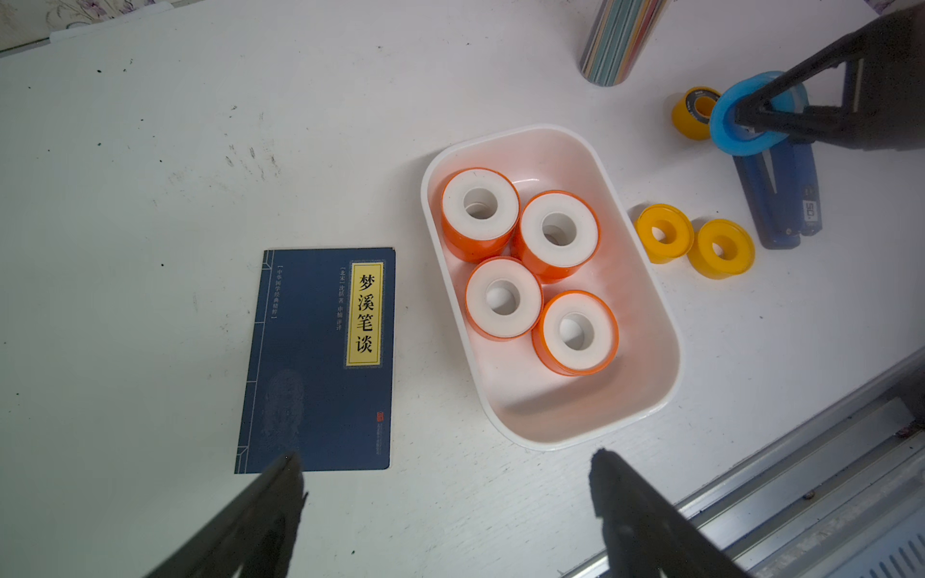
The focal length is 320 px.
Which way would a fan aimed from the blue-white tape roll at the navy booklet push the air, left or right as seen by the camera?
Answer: left
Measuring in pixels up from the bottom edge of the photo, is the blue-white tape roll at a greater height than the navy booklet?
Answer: yes
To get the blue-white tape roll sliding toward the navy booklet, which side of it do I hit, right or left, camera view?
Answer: right
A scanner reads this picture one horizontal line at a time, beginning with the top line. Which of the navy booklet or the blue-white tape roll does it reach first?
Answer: the blue-white tape roll
